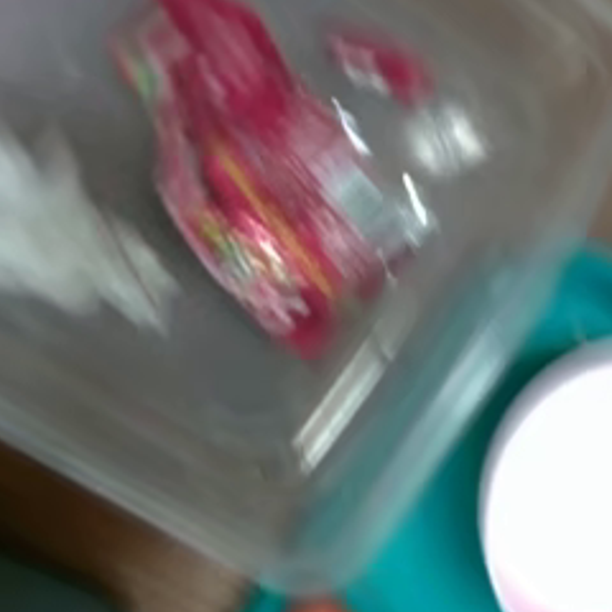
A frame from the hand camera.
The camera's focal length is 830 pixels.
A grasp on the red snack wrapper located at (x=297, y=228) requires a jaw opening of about 0.066 m.
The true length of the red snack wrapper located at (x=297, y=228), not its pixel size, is 0.120 m.
